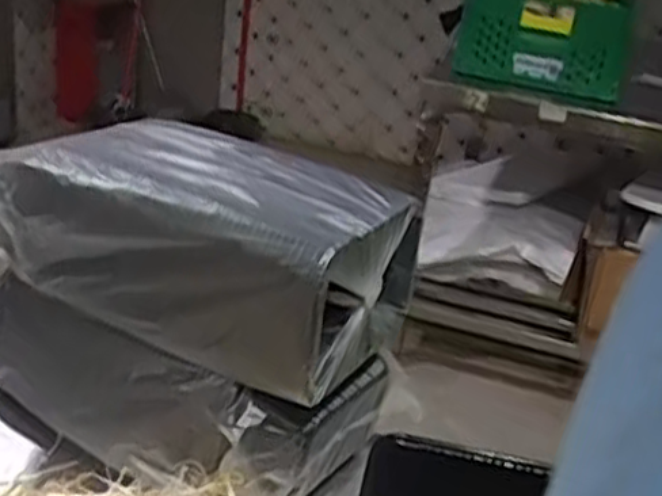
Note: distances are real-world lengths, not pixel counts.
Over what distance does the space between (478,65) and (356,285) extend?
1899 mm

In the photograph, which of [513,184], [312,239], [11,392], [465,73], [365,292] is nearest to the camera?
[312,239]

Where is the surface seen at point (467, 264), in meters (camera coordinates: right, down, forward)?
(0.408, 0.051, 2.720)

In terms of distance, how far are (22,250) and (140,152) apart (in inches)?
4.76

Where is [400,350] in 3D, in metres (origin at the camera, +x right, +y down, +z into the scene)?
(0.211, 0.310, 2.746)

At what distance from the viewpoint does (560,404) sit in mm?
2660

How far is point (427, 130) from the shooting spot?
2650mm

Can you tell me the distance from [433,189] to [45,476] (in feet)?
7.572

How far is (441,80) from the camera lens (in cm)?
252.9

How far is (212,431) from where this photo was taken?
0.694 meters

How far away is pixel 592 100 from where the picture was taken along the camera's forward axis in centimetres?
261.7

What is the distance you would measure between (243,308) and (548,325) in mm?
2062

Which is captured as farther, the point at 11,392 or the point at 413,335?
the point at 413,335

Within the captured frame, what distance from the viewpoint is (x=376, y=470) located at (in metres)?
0.698

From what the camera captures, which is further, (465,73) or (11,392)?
(465,73)

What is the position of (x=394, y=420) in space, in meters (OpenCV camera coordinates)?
(0.058, 0.158, 0.828)

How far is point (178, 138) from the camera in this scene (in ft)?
2.549

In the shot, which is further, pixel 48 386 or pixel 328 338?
pixel 48 386

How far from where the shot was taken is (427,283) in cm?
273.3

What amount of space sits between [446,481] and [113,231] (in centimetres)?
31.3

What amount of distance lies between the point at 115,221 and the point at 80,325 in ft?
0.395

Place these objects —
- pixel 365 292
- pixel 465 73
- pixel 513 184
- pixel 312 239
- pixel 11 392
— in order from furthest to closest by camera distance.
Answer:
1. pixel 513 184
2. pixel 465 73
3. pixel 11 392
4. pixel 365 292
5. pixel 312 239

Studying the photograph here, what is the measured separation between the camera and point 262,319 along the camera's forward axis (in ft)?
2.114
